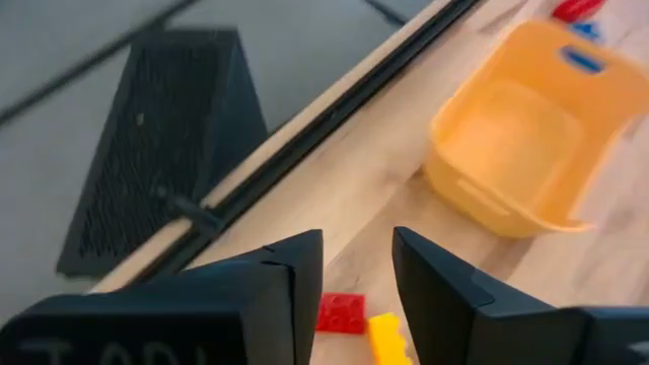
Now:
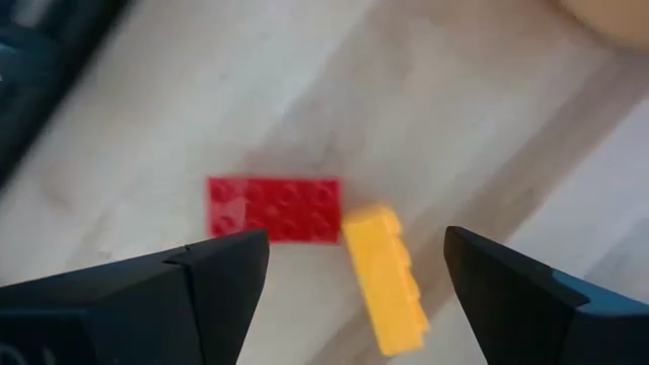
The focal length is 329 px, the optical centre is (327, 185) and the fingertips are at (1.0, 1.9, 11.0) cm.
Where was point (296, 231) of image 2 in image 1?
[339, 326]
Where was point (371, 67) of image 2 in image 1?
[380, 238]
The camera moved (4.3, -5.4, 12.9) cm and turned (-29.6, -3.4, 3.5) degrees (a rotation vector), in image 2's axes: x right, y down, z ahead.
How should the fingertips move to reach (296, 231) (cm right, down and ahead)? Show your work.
In image 1: (339, 326)
Lens distortion: small
Corrected for the turn = (339, 326) rotated by (29.6, 3.4, -3.5) degrees = (360, 147)
Disparity in y = 147 - 231 = -84 px
Pixels from centre = 147 - 185 = -38 px
Depth = (focal length · move down - pixels from centre · move ahead) / disparity = (329 · (-5.4) - (-38) · 12.9) / (-84) = (-1776.6 - (-490.2)) / (-84) = -1286.4 / (-84) = 15.3 cm
Right of the camera = (x - centre x) · depth / focal length = (296 - 327) · 15.3 / 329 = -1.4 cm
Down from the camera = (y - centre y) · depth / focal length = (231 - 185) · 15.3 / 329 = 2.1 cm
From the fingertips = (right, down, depth) - fingertips = (-1.4, 2.1, 15.3) - (1.0, 1.9, 11.0) = (-2.4, 0.2, 4.3) cm
Would the fingertips close on that exact spot? no
